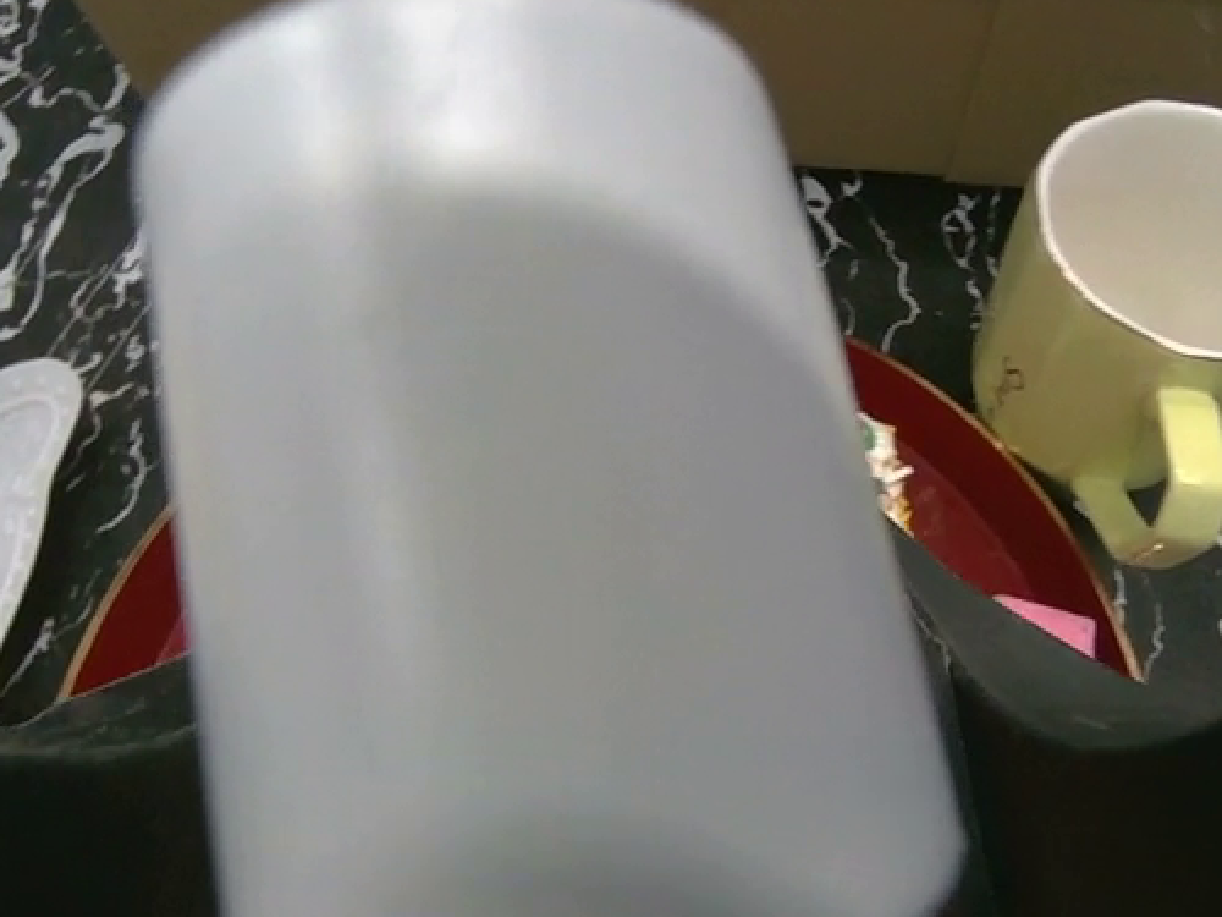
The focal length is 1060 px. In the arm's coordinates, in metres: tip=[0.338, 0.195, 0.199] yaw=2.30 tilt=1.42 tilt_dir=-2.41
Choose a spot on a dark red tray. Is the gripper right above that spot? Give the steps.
Dark red tray: at (986, 519)
Going straight down, the gripper lands at: (654, 520)
Offset right in the image ≈ 0.095 m
Offset up in the image ≈ 0.078 m
Image right, in the arm's axes = (cos(yaw), sin(yaw)) = (cos(2.30), sin(2.30)) = (-0.666, 0.746)
Image up, in the arm's axes = (-sin(yaw), cos(yaw)) = (-0.746, -0.666)
Move = offset right × image right + offset up × image up = 0.095 × (-0.666, 0.746) + 0.078 × (-0.746, -0.666) = (-0.121, 0.019) m
Target = tip + move = (0.338, 0.195) + (-0.121, 0.019) = (0.217, 0.214) m
Distance to move = √((-0.121)² + 0.019²) = 0.122 m
Lined up (within 0.02 m)? 0.122 ≥ 0.02, so no
